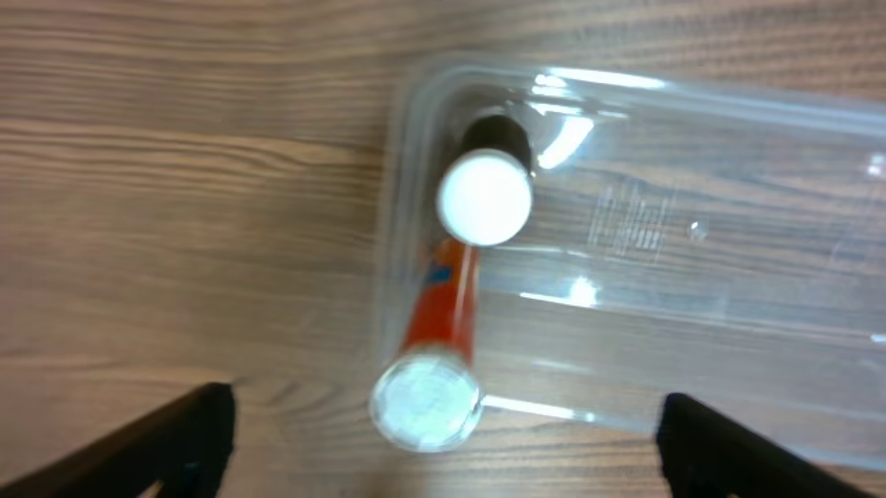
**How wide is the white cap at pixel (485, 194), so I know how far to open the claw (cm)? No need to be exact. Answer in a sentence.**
The true width of the white cap at pixel (485, 194) is 3 cm.

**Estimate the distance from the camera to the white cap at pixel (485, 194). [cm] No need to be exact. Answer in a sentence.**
The distance between the lens and the white cap at pixel (485, 194) is 14 cm.

